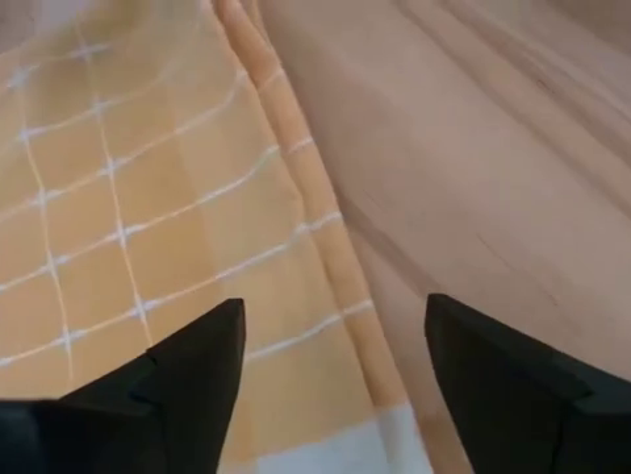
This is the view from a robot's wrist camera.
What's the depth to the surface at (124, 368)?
0.067 m
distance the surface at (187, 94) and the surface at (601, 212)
0.161 m
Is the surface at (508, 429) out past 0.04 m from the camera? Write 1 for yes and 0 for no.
1
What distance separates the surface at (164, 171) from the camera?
0.175 m
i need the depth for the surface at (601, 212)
0.134 m
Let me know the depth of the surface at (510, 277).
0.135 m
